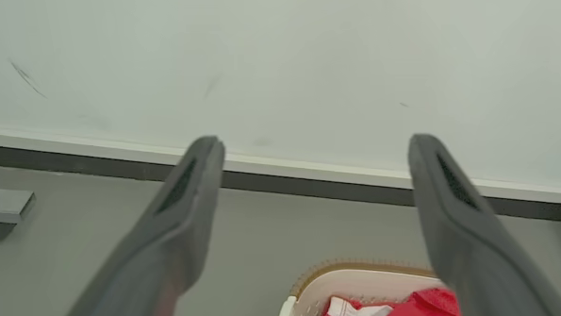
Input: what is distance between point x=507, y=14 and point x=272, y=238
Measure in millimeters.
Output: 456 mm
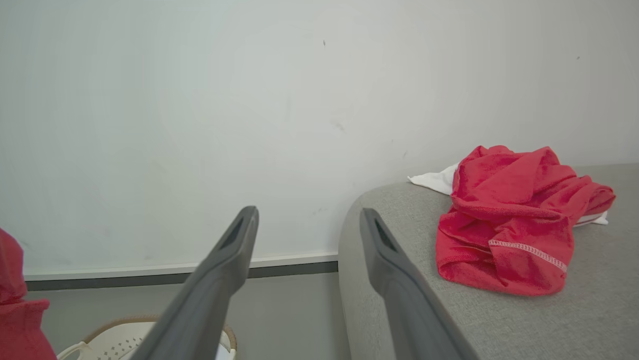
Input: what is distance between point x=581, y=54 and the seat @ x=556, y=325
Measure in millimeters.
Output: 645 mm
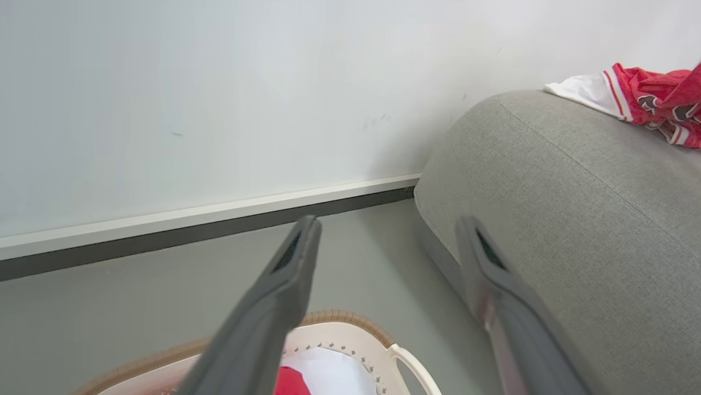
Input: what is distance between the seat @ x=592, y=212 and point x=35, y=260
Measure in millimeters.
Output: 677 mm
